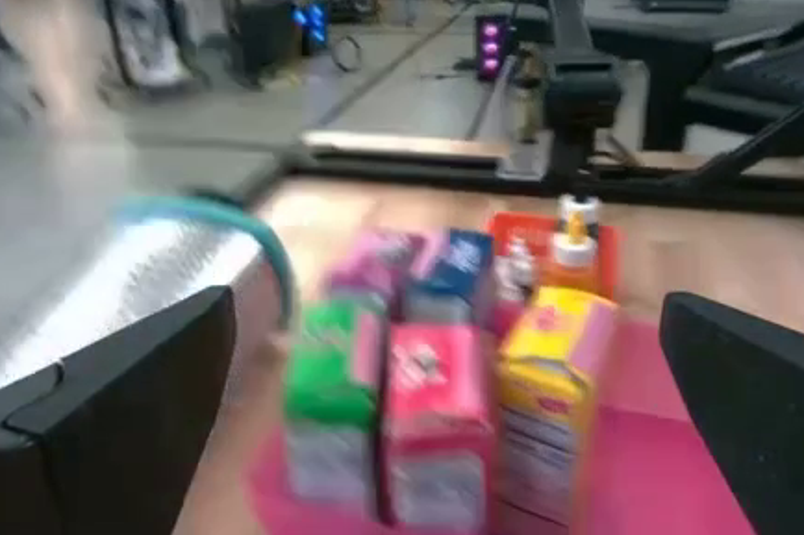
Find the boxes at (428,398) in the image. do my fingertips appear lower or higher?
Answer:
higher
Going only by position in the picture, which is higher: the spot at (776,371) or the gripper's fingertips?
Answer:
the gripper's fingertips
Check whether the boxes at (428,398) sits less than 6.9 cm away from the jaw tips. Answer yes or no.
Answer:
no
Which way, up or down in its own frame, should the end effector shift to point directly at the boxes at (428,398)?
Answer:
down
